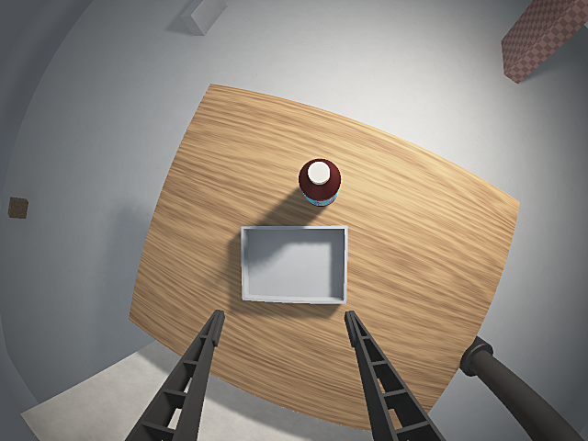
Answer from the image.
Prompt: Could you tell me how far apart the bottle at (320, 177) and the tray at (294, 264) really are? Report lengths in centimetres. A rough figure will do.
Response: 20 centimetres.

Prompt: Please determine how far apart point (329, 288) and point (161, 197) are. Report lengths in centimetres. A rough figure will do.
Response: 43 centimetres.

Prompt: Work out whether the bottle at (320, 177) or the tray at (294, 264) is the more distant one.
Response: The tray.

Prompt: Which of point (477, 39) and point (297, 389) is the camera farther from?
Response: Point (477, 39).

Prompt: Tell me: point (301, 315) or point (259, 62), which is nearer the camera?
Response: Point (301, 315).

